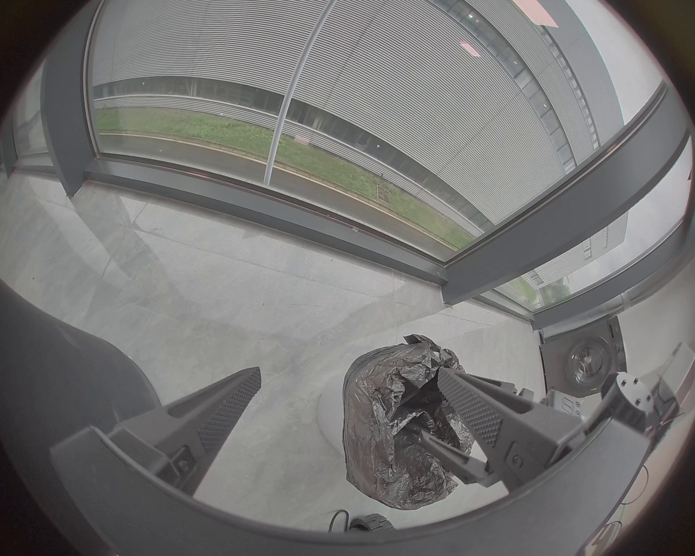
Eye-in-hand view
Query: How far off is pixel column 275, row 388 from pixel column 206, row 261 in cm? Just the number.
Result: 32.4
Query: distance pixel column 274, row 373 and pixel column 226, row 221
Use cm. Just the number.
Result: 39.6
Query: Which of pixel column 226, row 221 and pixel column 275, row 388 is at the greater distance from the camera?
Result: pixel column 226, row 221
